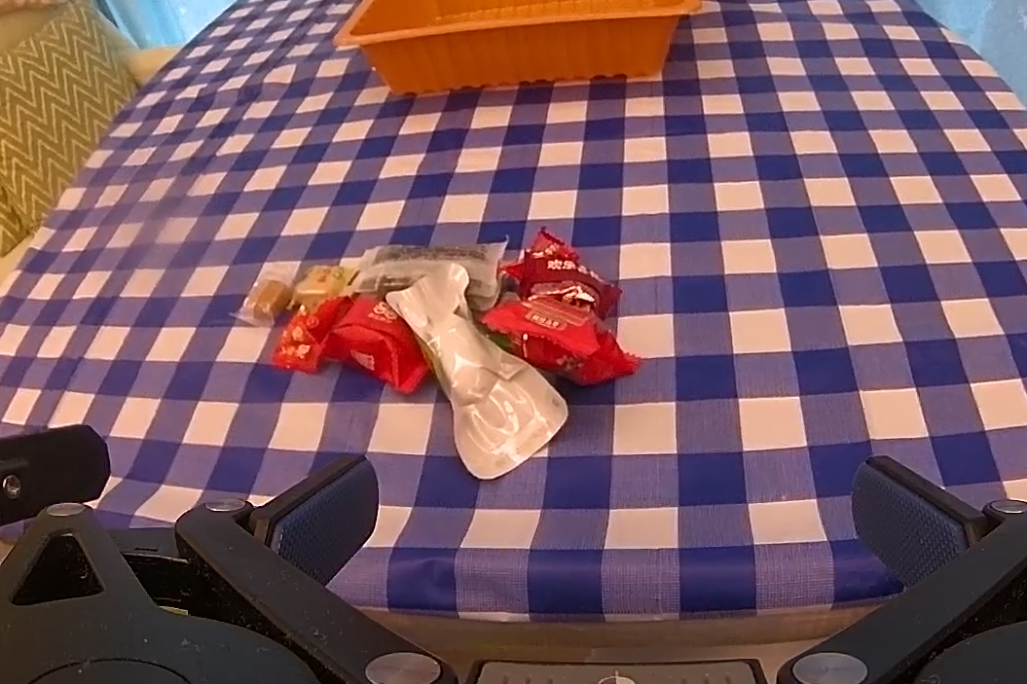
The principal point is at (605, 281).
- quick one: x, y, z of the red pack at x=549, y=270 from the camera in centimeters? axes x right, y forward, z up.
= (-3.4, 36.8, 0.9)
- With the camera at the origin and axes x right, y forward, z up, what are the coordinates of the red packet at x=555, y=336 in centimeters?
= (-2.5, 29.8, -2.0)
